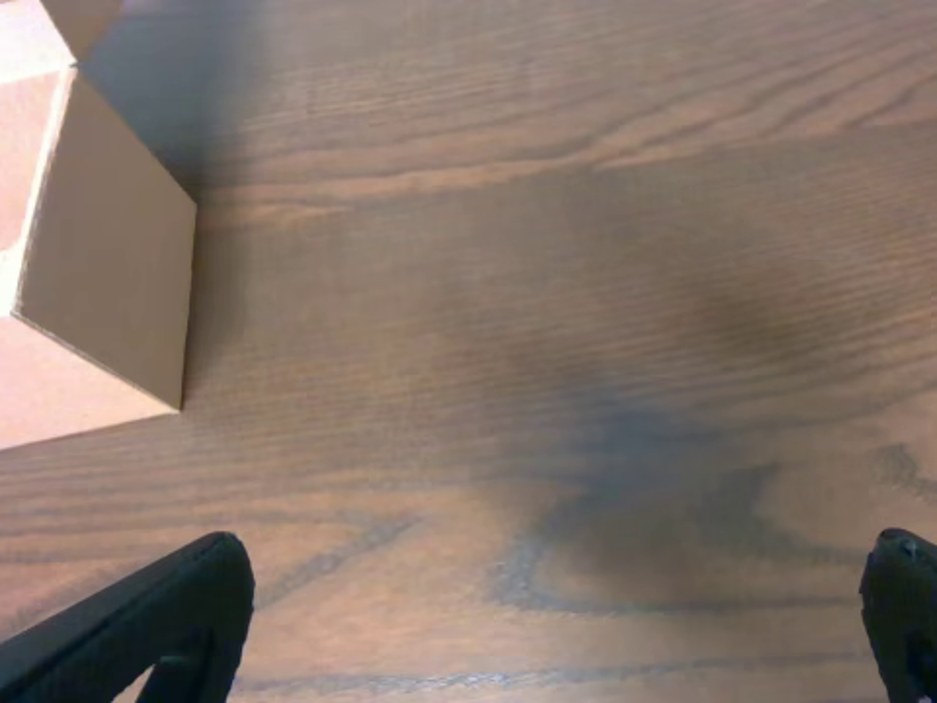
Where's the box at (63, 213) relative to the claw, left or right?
Left
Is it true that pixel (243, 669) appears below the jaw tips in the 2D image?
Yes
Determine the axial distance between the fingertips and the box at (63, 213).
0.181 m
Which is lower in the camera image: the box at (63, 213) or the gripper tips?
The gripper tips
